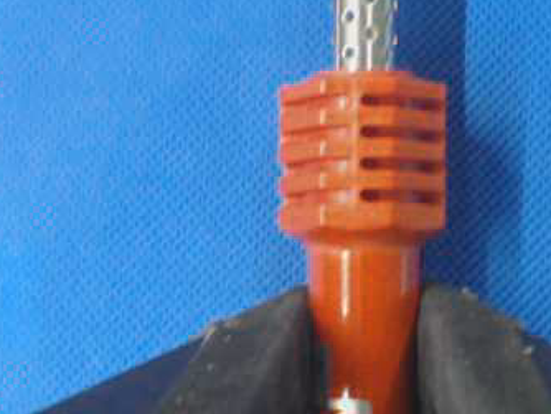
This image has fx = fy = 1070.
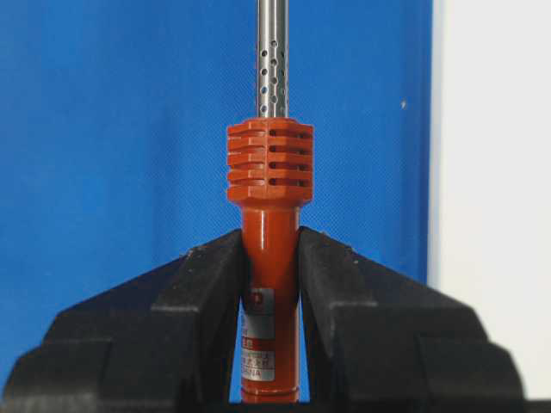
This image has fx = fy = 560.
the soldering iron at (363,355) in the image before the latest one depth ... 14.4 centimetres
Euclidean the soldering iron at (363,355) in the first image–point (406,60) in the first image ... 4.1 centimetres
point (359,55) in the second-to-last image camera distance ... 15.2 centimetres
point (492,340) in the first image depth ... 11.5 centimetres
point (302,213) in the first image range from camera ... 14.6 centimetres
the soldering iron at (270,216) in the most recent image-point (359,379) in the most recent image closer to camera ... point (359,379) in the most recent image
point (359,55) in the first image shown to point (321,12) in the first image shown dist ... 0.8 centimetres
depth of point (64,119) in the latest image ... 26.4 centimetres
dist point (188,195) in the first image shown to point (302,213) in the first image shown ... 1.6 centimetres
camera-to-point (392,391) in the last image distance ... 6.8 centimetres
